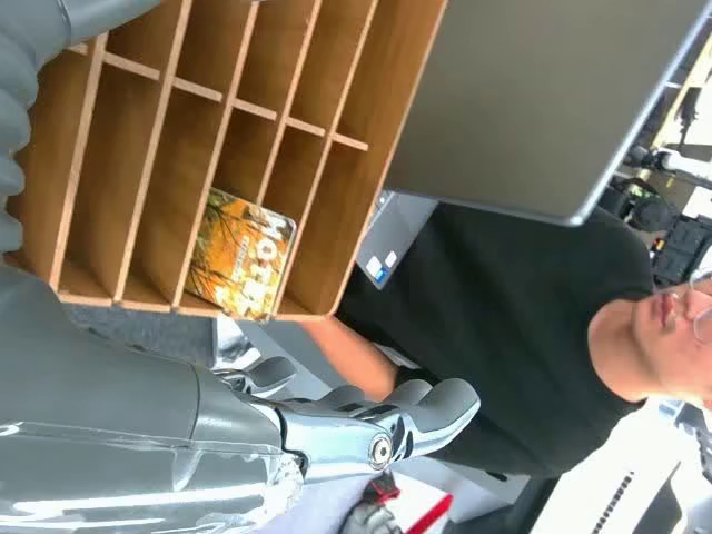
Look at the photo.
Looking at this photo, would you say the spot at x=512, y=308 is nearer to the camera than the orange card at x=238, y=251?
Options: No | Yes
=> No
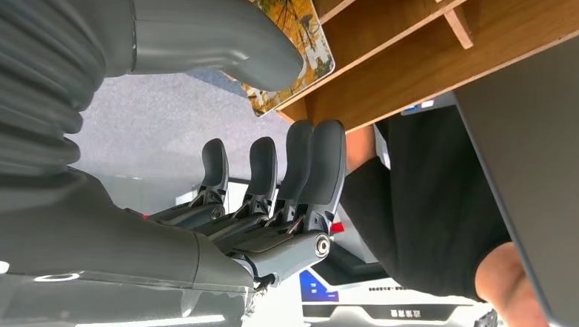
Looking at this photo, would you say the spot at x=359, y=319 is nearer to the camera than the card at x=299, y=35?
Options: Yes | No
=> No
